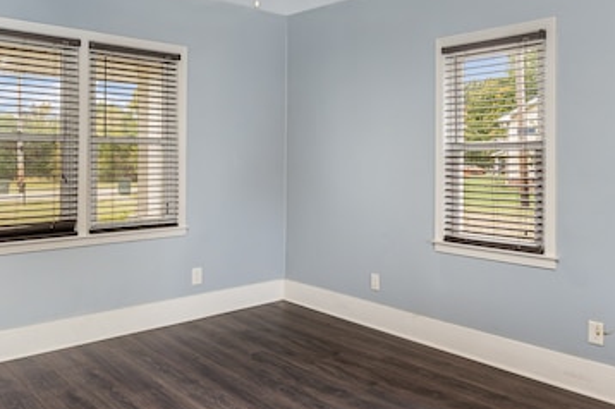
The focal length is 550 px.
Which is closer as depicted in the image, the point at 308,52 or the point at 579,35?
the point at 579,35

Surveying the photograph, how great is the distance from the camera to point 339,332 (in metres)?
4.09

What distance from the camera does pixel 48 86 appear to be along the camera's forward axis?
3548 mm

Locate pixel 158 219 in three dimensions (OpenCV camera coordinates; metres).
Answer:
(-1.13, 0.11, 4.17)

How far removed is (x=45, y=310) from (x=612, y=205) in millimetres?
3469

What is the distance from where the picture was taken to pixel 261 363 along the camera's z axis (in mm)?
3471

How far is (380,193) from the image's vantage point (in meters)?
4.14

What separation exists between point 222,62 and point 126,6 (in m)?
0.86

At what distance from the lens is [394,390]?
3082 millimetres

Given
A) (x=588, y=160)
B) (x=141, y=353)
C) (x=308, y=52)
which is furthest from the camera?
(x=308, y=52)

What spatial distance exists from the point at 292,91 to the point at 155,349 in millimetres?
2428

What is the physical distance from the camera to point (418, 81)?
3842 mm

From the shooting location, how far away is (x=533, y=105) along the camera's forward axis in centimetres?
326

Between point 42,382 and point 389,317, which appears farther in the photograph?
point 389,317

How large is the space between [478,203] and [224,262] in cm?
208

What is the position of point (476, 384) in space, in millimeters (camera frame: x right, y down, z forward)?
(965, 1025, 3177)

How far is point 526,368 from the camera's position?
130 inches

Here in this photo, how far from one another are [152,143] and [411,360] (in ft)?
7.80

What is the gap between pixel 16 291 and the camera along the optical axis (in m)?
3.47

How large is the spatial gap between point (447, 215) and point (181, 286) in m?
2.07

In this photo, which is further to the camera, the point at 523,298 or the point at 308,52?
the point at 308,52

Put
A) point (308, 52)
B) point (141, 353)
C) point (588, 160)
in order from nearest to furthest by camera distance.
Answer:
1. point (588, 160)
2. point (141, 353)
3. point (308, 52)

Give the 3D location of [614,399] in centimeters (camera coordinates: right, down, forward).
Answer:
(161, 103, 294)
